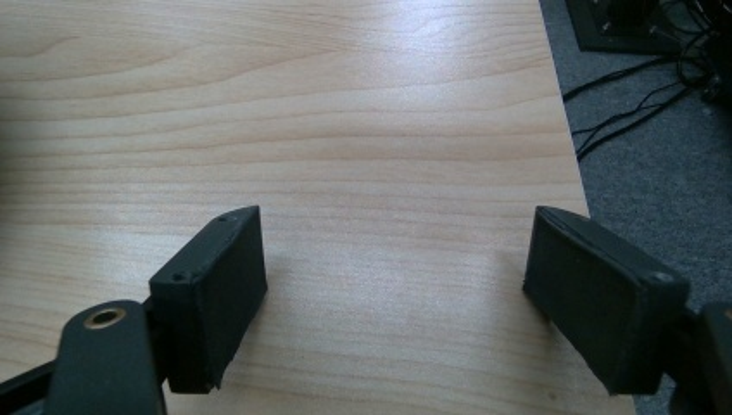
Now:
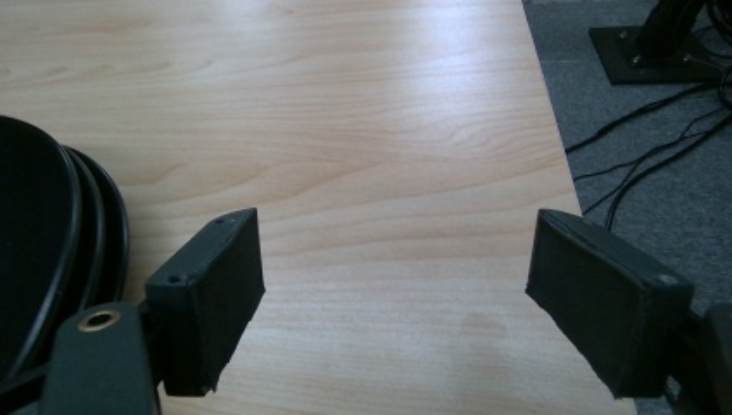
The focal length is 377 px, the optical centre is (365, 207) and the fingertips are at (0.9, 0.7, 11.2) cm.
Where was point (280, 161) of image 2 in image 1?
[205, 42]
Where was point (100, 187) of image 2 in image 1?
out of view
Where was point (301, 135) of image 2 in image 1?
[235, 14]
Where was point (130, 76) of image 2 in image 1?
out of view
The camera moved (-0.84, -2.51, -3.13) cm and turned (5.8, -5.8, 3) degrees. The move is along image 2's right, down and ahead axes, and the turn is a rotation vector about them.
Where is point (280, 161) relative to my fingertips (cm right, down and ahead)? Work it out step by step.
In image 1: (205, 42)
Lens distortion: small
With the camera's turn undone = (205, 42) rotated by (-5.8, 5.8, -3) degrees = (246, 98)
Disparity in y = 98 − 161 = -63 px
Pixels from centre = 98 − 207 = -109 px
Depth = (focal length × move down − pixels from centre × move ahead) ÷ disparity = (377 × (-2.51) − (-109) × (-3.13)) ÷ (-63) = (-946.27 − 341.17) ÷ (-63) = -1287.44 ÷ (-63) = 20.4 cm
Right of the camera = (x − centre x) × depth ÷ focal length = (280 − 365) × 20.4 ÷ 377 = -4.6 cm
Down from the camera = (y − centre y) × depth ÷ focal length = (161 − 207) × 20.4 ÷ 377 = -2.5 cm
From the fingertips = (right, down, depth) − fingertips = (-4.6, -2.5, 20.4) − (0.9, 0.7, 11.2) = (-5.5, -3.2, 9.2) cm
Between the fingers? no
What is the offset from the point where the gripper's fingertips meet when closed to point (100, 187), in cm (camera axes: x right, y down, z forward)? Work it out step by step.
In image 1: out of view, so can't triangulate
Estimated depth ≈ 15.9 cm
Right of the camera = (x − centre x) × depth ÷ focal length = (100 − 365) × 15.9 ÷ 377 = -11.2 cm
Down from the camera = (y − centre y) × depth ÷ focal length = (187 − 207) × 15.9 ÷ 377 = -0.8 cm
From the fingertips = (right, down, depth) − fingertips = (-11.2, -0.8, 15.9) − (0.9, 0.7, 11.2) = (-12.1, -1.5, 4.7) cm
Between the fingers? no
